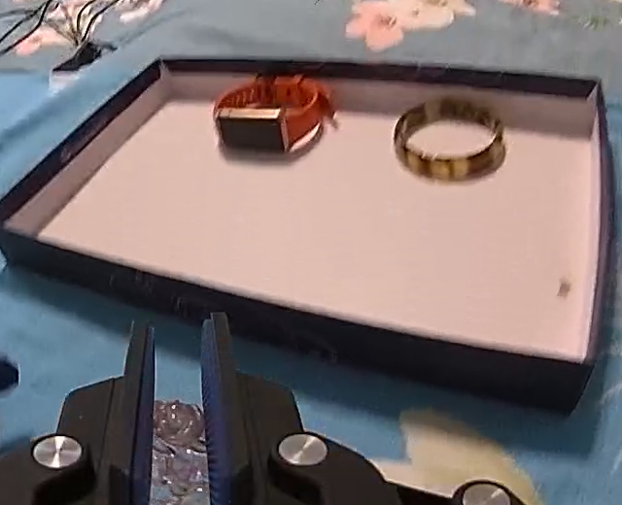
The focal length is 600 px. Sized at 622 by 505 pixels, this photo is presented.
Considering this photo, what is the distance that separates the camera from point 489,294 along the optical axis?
9.70 inches

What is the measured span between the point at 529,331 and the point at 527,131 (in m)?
0.14

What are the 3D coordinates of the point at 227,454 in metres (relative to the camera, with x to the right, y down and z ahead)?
(-0.011, 0.030, 0.085)

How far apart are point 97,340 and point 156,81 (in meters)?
0.22

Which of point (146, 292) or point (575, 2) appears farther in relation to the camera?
point (575, 2)

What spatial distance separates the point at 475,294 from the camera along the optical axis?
248 mm

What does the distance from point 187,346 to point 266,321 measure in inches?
1.67

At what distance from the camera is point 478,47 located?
527mm

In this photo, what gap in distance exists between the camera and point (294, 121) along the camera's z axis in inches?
13.07

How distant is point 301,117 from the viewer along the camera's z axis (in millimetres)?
334

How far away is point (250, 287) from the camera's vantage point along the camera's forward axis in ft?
0.89

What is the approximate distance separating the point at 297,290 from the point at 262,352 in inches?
1.37

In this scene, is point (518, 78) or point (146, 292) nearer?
point (146, 292)

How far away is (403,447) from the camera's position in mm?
204

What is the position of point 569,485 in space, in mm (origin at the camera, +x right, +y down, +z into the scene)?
(92, 79, 181)

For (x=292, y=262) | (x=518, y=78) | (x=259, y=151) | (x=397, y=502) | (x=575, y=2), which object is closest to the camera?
(x=397, y=502)

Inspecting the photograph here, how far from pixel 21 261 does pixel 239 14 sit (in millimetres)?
434

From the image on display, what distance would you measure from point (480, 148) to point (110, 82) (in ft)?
0.97

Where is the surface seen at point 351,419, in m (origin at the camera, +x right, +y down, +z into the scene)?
(0.017, 0.061, 0.215)

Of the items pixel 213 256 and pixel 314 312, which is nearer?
pixel 314 312

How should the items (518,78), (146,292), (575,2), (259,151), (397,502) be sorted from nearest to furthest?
1. (397,502)
2. (146,292)
3. (518,78)
4. (259,151)
5. (575,2)

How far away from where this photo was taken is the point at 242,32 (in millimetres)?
603

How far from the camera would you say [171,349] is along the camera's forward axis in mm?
250
